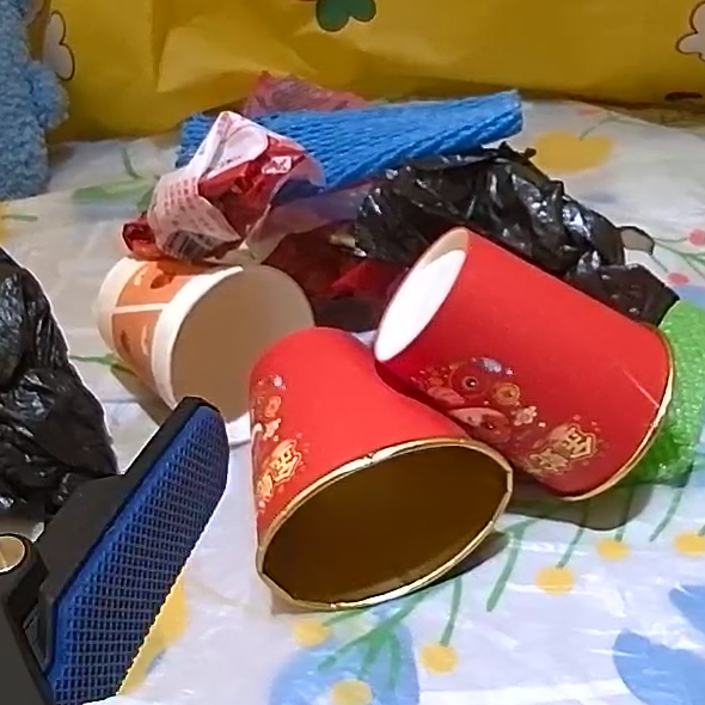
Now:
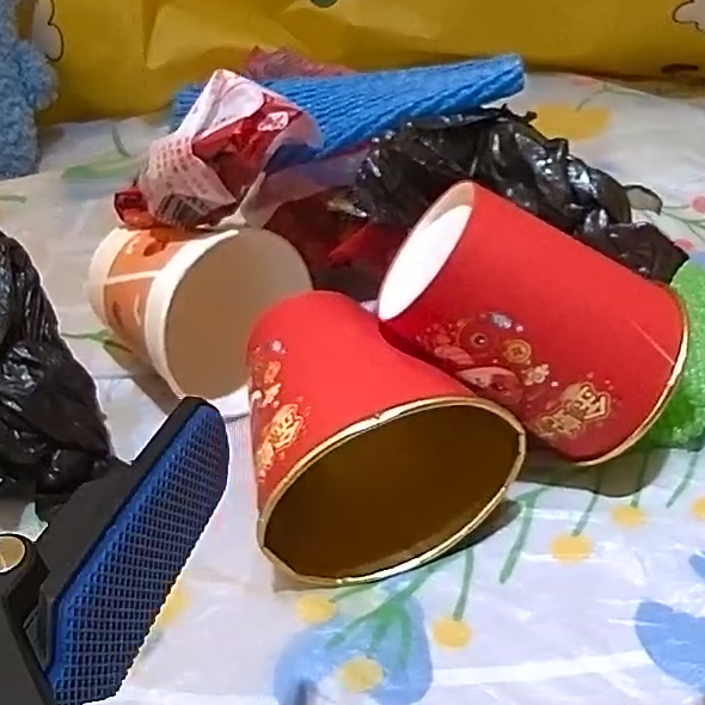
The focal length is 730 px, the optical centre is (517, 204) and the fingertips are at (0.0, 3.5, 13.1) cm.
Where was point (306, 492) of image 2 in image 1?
[302, 523]
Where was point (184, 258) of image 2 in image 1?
[190, 293]
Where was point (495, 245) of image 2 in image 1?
[486, 292]
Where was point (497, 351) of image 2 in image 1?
[488, 393]
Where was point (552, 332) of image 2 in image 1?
[541, 376]
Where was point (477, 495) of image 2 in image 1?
[466, 527]
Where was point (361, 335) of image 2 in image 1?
[358, 373]
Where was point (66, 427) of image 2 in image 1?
[76, 451]
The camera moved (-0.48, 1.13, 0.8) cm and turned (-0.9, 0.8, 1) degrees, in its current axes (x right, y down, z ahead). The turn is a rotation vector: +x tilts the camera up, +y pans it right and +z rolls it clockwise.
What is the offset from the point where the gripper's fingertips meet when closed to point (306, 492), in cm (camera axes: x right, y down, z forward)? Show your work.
Same point in image 1: (302, 523)
Lens distortion: too large to triangulate
Depth ~ 20.6 cm
Right of the camera ~ -6.5 cm
Down from the camera ~ 8.9 cm
From the fingertips = (right, down, depth) - fingertips = (-6.5, 8.9, 20.6) - (0.0, 3.5, 13.1) = (-6.5, 5.4, 7.5) cm
Is that point where the fingertips would close? no
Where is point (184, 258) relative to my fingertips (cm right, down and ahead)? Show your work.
Same point in image 1: (190, 293)
Lens distortion: too large to triangulate
Depth ~ 23.0 cm
Right of the camera ~ -11.3 cm
Down from the camera ~ 1.9 cm
From the fingertips = (right, down, depth) - fingertips = (-11.3, 1.9, 23.0) - (0.0, 3.5, 13.1) = (-11.3, -1.6, 9.9) cm
Is that point where the fingertips would close? no
